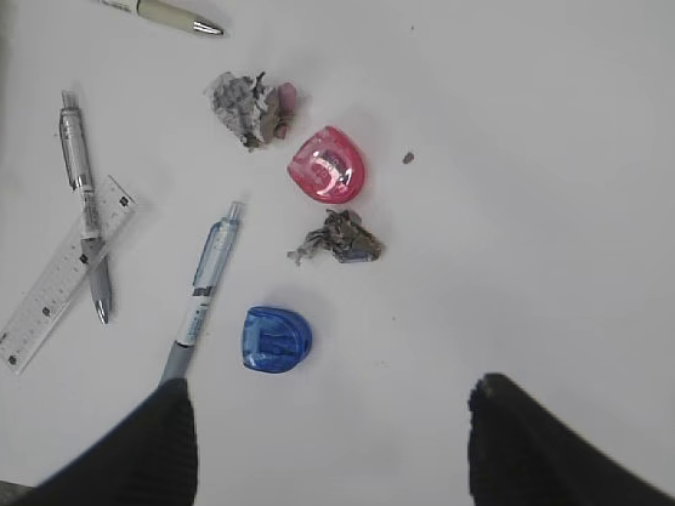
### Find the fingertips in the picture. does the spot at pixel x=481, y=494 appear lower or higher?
lower

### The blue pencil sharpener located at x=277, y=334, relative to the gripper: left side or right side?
left

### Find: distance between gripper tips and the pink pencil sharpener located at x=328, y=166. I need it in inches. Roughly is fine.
9 in

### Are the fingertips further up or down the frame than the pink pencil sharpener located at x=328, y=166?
down

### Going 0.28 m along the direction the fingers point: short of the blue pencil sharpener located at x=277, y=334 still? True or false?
false

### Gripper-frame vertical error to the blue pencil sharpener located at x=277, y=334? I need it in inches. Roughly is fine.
down: 4 in

